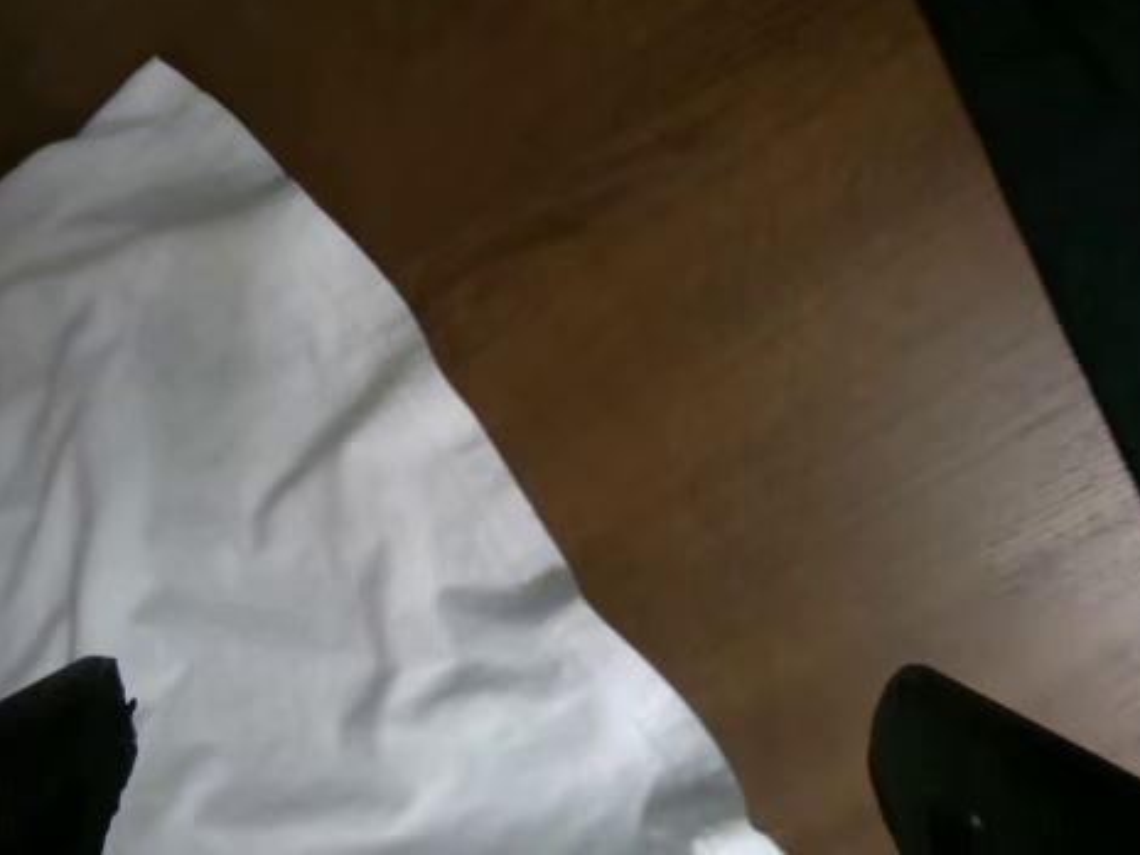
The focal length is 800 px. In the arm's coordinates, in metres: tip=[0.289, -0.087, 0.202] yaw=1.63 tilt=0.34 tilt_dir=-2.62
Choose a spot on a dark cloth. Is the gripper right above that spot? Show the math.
Dark cloth: pixel (1124, 67)
Where the gripper would land: (590, 431)
Offset right in the picture ≈ 0.168 m
Offset up in the picture ≈ 0.124 m
Picture right, in the arm's axes = (cos(yaw), sin(yaw)) = (cos(1.63), sin(1.63)) = (-0.059, 0.998)
Picture up, in the arm's axes = (-sin(yaw), cos(yaw)) = (-0.998, -0.059)
Move = offset right · picture right + offset up · picture up = 0.168 · (-0.059, 0.998) + 0.124 · (-0.998, -0.059) = (-0.134, 0.160) m
Goal = tip + move = (0.289, -0.087) + (-0.134, 0.160) = (0.155, 0.073) m
Length of the move = √((-0.134)² + 0.160²) = 0.209 m
Lined up (within 0.02 m)? 0.209 ≥ 0.02, so no
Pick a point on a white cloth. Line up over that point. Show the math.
White cloth: pixel (133, 458)
Where the gripper would land: (590, 431)
Offset right in the picture ≈ -0.189 m
Offset up in the picture ≈ -0.017 m
Picture right, in the arm's axes = (cos(yaw), sin(yaw)) = (cos(1.63), sin(1.63)) = (-0.059, 0.998)
Picture up, in the arm's axes = (-sin(yaw), cos(yaw)) = (-0.998, -0.059)
Move = offset right · picture right + offset up · picture up = -0.189 · (-0.059, 0.998) + (-0.017) · (-0.998, -0.059) = (0.028, -0.188) m
Goal = tip + move = (0.289, -0.087) + (0.028, -0.188) = (0.317, -0.275) m
Length of the move = √(0.028² + (-0.188)²) = 0.190 m
Lined up already (within 0.02 m)? 0.190 ≥ 0.02, so no
